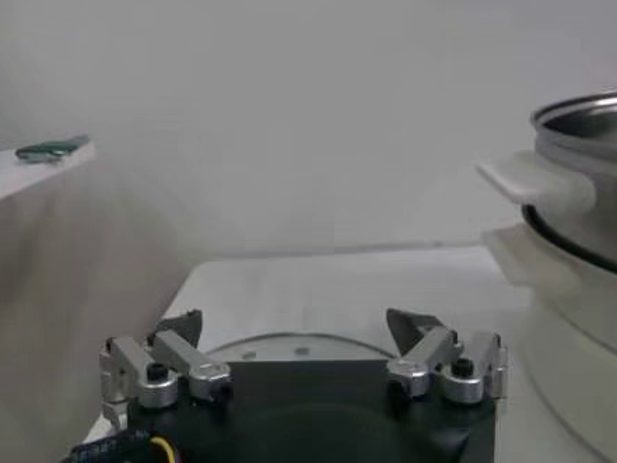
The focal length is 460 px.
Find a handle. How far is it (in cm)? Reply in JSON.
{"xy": [533, 181], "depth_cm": 28.6}
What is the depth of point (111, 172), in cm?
69.9
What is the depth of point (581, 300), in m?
0.291
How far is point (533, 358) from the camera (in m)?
0.373
